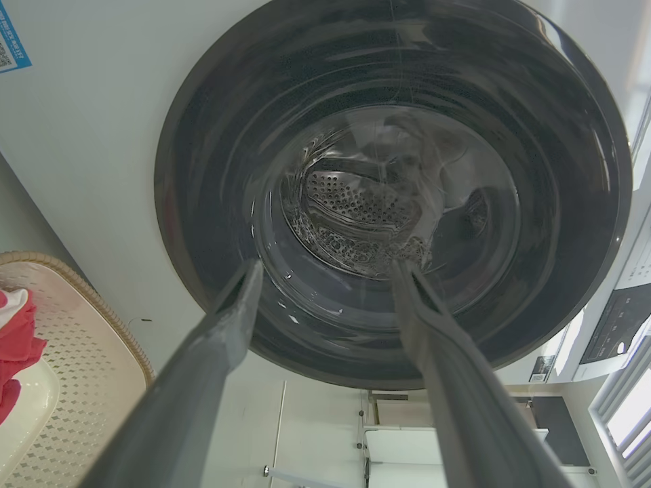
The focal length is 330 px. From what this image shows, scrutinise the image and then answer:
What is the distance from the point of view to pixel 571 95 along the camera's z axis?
267mm

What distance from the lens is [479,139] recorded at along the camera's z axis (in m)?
0.322

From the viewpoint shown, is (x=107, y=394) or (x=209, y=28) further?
(x=107, y=394)

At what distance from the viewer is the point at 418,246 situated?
429 millimetres

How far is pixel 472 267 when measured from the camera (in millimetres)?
408

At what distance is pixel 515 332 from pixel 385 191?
0.241m

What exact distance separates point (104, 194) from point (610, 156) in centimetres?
52.5

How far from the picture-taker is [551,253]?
1.129ft

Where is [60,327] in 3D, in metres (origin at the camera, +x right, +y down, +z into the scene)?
(-0.336, 0.106, 0.404)

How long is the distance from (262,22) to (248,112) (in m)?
0.074

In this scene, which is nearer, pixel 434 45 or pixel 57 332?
pixel 434 45

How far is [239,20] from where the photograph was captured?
0.293 m

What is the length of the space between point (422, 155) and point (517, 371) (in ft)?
1.148

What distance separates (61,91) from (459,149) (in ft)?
1.369

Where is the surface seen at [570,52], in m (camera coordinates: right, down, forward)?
(0.191, -0.149, 0.255)

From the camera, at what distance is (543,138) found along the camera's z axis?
29.4 centimetres

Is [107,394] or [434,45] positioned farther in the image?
[107,394]

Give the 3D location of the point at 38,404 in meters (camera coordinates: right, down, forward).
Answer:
(-0.402, 0.225, 0.434)

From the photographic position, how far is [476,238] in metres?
0.388

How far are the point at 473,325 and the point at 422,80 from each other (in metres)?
0.302

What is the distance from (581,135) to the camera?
28.0cm
